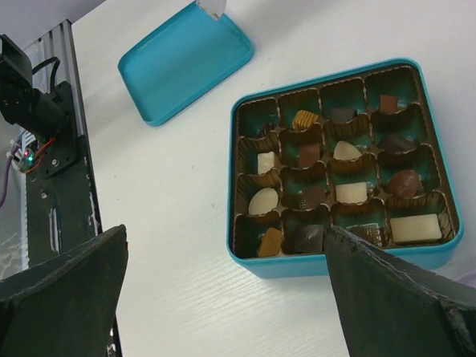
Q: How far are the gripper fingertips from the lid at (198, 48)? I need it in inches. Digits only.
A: 17.5
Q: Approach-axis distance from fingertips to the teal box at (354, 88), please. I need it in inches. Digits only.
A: 8.4
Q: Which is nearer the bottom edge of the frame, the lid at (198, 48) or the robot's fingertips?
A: the robot's fingertips
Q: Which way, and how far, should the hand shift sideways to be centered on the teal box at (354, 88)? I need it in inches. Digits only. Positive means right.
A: 4.9
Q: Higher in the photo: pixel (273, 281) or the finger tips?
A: the finger tips
